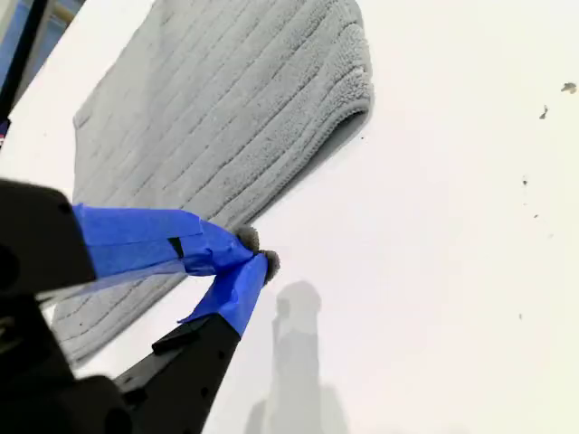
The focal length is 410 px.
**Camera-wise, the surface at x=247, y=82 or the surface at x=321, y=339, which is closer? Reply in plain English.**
The nearer one is the surface at x=321, y=339.

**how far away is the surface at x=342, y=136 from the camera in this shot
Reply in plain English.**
Depth: 0.167 meters.

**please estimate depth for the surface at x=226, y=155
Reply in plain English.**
0.219 meters from the camera.

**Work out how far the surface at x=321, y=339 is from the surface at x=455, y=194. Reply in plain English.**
About 0.066 meters.

